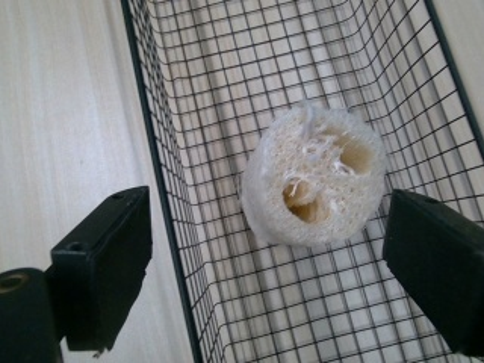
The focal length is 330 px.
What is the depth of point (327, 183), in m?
0.143
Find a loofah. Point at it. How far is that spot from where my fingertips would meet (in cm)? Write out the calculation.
Where the fingertips would meet: at (261, 200), depth ≈ 11.2 cm
Loofah: at (312, 173), depth ≈ 14.2 cm
Forward = object depth − fingertip depth = 14.2 − 11.2 = 3.0 cm
Right of the fingertips ≈ 2.4 cm
Down from the fingertips ≈ -1.0 cm
Straight-line distance = √(forward² + right² + down²) = √(3.0² + 2.4² + (-1.0)²) = 4.0 cm
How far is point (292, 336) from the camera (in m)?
0.209
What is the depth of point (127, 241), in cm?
7.9
